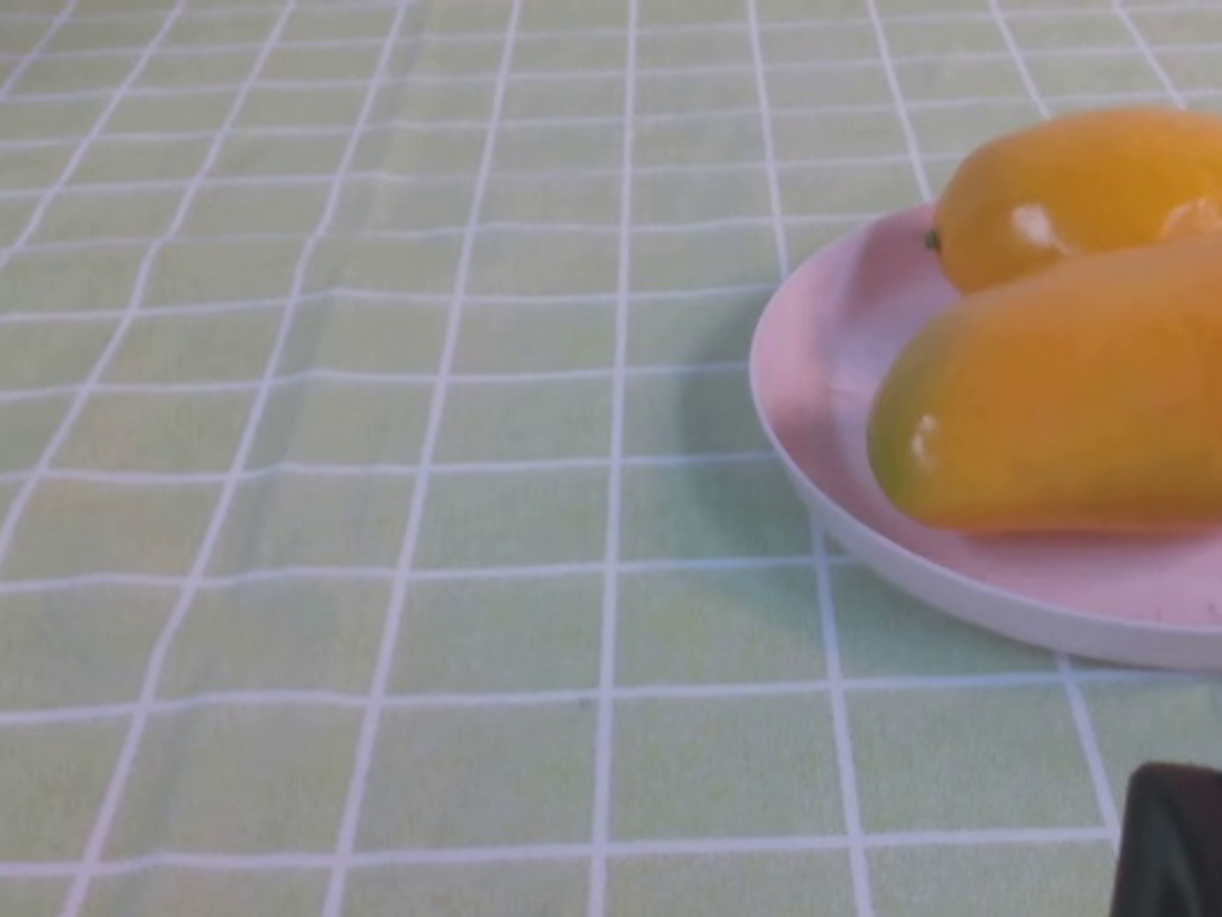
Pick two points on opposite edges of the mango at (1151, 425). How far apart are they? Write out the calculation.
Physical size: about 6.1 cm
Endpoints: (1123, 251), (1169, 531)
Size in the image = sqrt((1169 - 1123)^2 + (531 - 251)^2) = 284 px
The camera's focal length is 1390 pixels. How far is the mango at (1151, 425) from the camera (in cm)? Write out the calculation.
Distance = focal length * physical size / size in the image = 1390 * 6.1 / 284 = 29.9 cm
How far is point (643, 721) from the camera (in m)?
0.282
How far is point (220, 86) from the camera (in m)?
0.527
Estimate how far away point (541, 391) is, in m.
0.369
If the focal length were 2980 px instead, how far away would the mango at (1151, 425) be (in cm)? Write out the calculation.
Distance = focal length * physical size / size in the image = 2980 * 6.1 / 284 = 64.0 cm
